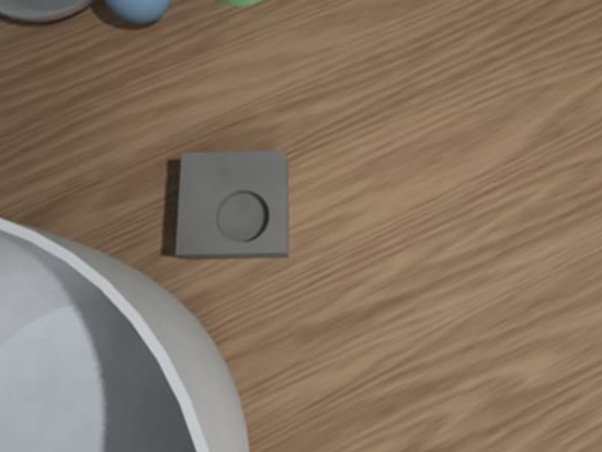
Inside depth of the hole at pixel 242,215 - 0.9 cm
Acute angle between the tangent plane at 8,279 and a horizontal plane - 75 degrees
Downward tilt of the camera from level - 80 degrees
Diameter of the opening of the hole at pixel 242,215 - 3.8 cm
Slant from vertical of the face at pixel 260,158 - 90 degrees
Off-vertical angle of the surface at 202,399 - 0 degrees
